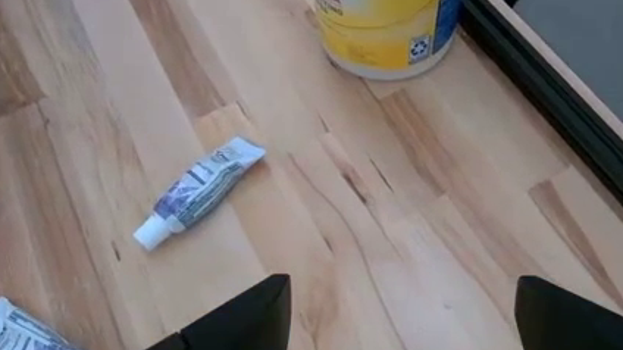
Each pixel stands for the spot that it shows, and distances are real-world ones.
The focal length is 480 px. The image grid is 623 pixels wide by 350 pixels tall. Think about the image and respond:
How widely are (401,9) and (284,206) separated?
14.9 centimetres

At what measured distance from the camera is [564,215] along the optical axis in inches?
11.81

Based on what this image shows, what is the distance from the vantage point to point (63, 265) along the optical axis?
0.330 meters

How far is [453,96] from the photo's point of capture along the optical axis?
0.356 meters

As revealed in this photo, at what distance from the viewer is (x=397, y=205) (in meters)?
0.320

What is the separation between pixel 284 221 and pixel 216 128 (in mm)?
95

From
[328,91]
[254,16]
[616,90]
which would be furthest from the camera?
[616,90]

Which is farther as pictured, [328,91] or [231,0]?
[231,0]

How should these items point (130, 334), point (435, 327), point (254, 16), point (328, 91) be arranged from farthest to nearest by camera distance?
point (254, 16), point (328, 91), point (130, 334), point (435, 327)

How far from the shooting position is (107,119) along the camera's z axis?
0.386 metres

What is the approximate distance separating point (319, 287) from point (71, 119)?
23.9 centimetres

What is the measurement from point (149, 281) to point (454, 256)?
199 millimetres

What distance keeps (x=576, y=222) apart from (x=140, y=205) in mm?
298

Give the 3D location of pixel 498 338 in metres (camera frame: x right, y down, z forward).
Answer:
(0.112, 0.098, 0.269)

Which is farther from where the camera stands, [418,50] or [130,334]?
[418,50]

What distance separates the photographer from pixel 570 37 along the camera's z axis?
1.456 metres

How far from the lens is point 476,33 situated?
373 mm

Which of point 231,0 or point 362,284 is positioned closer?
point 362,284

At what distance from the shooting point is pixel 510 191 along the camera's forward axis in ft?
1.028

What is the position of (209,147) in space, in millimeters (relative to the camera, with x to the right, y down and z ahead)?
(-74, -19, 362)

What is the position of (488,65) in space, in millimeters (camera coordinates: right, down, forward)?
(138, -85, 366)

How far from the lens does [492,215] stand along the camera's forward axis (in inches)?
12.08
